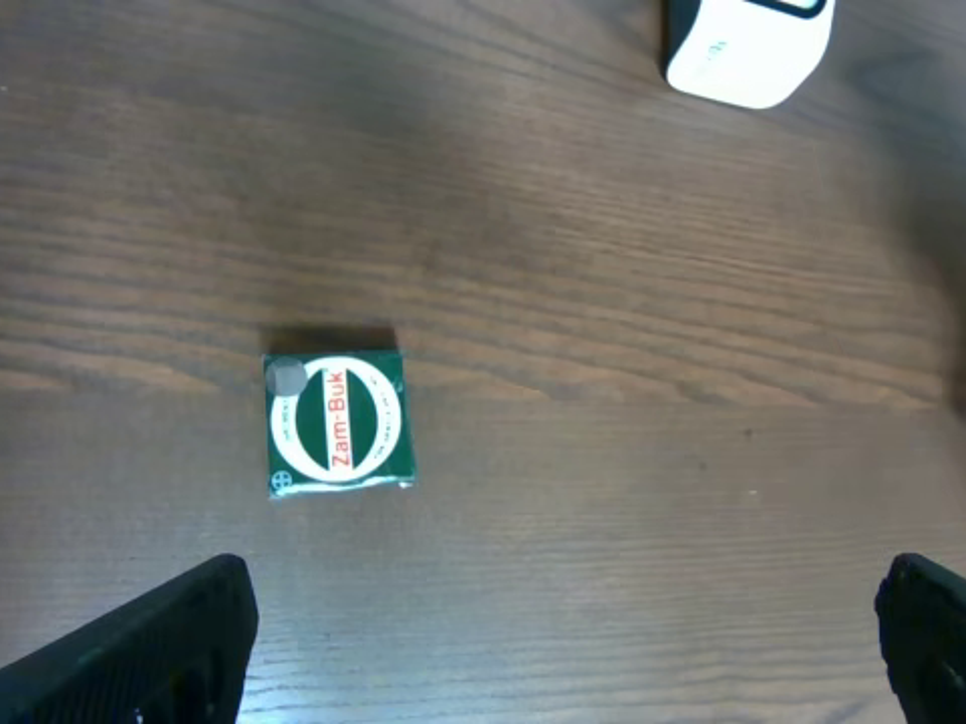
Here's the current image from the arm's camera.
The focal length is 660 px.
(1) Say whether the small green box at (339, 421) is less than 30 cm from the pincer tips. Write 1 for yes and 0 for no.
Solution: 1
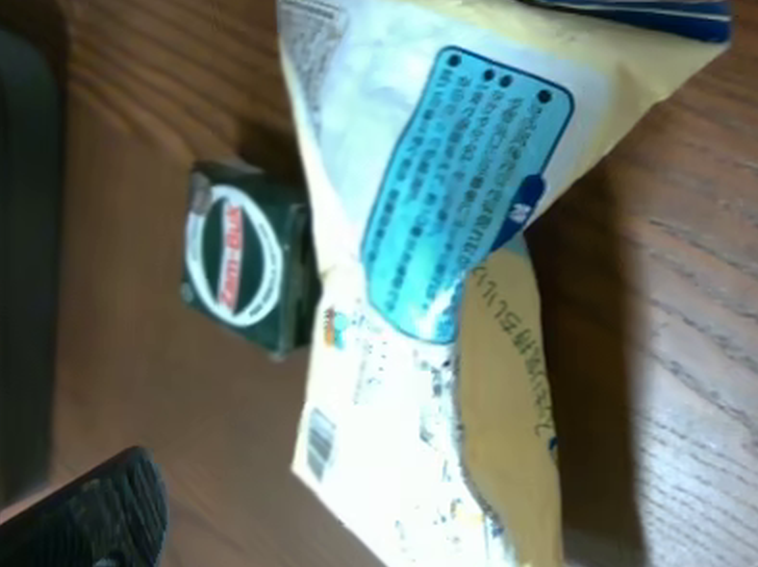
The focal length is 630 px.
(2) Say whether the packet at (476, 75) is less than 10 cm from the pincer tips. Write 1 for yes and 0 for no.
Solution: 1
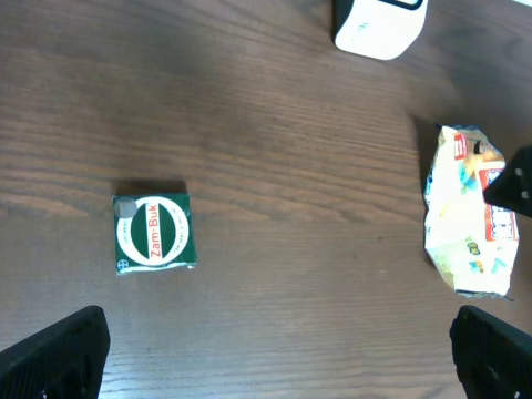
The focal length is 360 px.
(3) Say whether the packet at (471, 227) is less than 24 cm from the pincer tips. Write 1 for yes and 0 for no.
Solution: 0
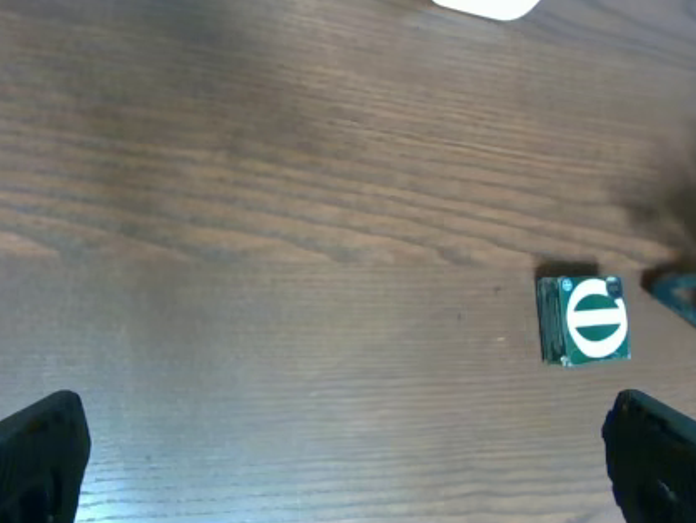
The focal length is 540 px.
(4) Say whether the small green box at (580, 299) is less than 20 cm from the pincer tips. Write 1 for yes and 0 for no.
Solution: 0
